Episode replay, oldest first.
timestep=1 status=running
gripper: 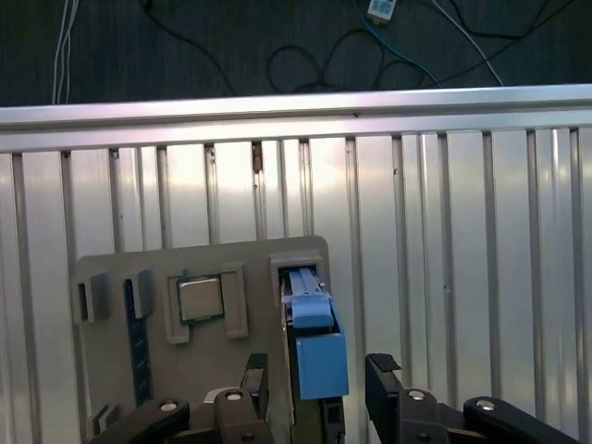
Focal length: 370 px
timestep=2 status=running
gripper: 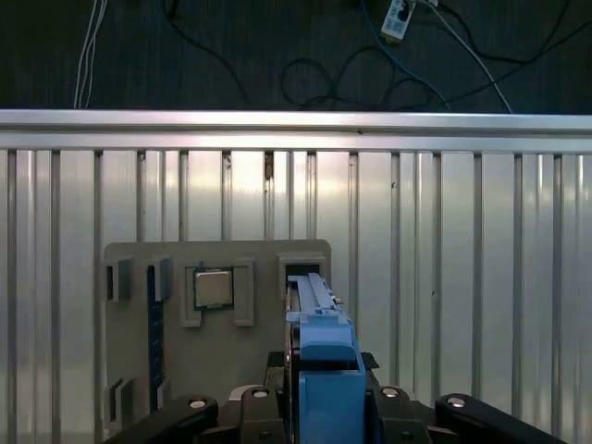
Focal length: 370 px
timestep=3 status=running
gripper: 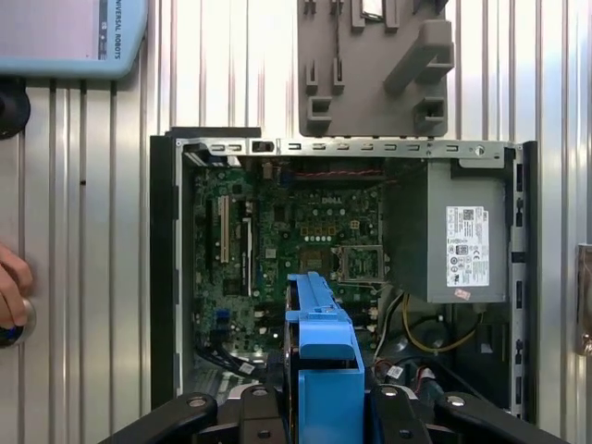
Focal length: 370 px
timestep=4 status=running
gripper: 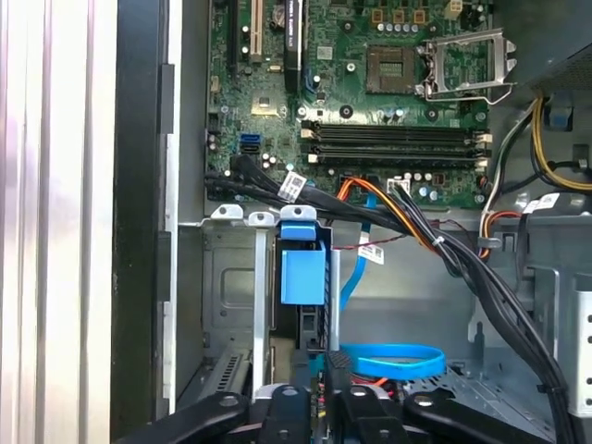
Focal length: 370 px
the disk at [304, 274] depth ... 17.4 cm
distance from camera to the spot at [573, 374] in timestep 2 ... 35.1 cm
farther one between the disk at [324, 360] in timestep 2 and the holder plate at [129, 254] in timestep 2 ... the holder plate
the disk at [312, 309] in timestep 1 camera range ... 15.3 cm
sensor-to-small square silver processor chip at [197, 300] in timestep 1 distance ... 29.1 cm
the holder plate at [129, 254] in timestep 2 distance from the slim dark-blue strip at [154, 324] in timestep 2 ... 6.8 cm
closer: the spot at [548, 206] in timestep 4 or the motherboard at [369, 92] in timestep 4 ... the spot at [548, 206] in timestep 4
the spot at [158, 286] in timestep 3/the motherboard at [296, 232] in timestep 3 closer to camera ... the spot at [158, 286] in timestep 3
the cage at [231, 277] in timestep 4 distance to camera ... 33.0 cm
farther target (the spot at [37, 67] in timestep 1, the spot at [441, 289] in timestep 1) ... the spot at [37, 67] in timestep 1
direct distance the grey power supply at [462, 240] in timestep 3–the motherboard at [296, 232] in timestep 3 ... 20.9 cm
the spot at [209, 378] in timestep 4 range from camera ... 26.7 cm
